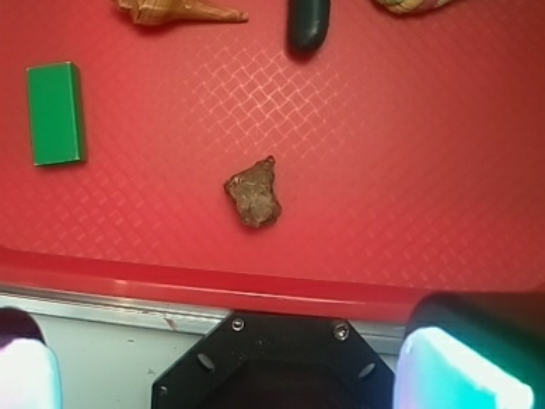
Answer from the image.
**From where this photo was taken, how far away is point [493, 244]?**
31.0 centimeters

**From where this photo was taken, how far away is the green block located at [53, 114]?**
28.1 centimeters

**From where this photo was taken, how far away is point [437, 83]?**
30.9 centimeters

**From where this photo was taken, how far away is point [247, 104]?**
29.9 centimeters

**From where this photo was taken, how far away is point [104, 236]?**
29.1 centimeters

**From where this photo was taken, how far away is point [38, 168]?**
28.9 centimeters

**I'd like the distance from the camera to point [156, 353].**
30.2 centimeters

**Depth of point [475, 157] from the viewer?**
31.0 centimeters

